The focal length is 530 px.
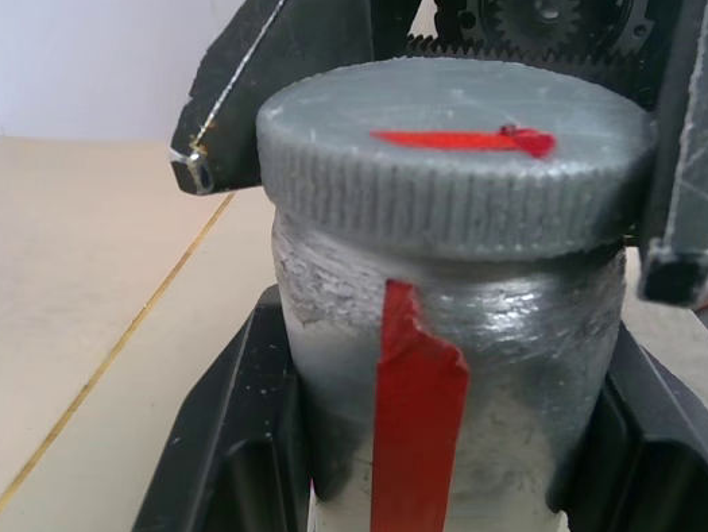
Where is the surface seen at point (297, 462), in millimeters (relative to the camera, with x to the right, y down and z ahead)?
(-7, 24, 66)

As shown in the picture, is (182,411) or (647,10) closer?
(182,411)

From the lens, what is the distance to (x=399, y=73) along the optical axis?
7.2 cm

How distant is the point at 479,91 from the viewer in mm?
65

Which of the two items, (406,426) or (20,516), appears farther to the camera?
(20,516)

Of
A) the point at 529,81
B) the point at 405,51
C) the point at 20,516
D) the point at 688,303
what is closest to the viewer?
the point at 688,303

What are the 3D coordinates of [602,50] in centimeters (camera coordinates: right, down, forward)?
(4.8, -4.2, 9.9)

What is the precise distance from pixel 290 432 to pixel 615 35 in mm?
91

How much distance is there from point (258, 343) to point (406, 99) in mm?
37

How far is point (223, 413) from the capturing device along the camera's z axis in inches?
2.43

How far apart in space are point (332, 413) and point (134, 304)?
35.0cm

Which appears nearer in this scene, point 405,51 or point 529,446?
point 529,446

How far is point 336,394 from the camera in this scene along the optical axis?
63 mm

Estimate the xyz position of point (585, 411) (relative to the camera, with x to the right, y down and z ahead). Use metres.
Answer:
(0.028, 0.018, 0.063)

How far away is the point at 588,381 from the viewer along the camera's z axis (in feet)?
0.198

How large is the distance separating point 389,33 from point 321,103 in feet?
0.173

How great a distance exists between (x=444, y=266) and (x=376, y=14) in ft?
0.214

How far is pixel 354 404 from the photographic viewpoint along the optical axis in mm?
62

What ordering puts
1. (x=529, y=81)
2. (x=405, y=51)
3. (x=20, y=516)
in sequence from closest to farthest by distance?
1. (x=529, y=81)
2. (x=405, y=51)
3. (x=20, y=516)

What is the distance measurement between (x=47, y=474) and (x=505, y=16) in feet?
0.921

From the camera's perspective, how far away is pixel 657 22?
0.091m

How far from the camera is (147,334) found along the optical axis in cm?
35.0

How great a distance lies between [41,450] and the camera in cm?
27.1
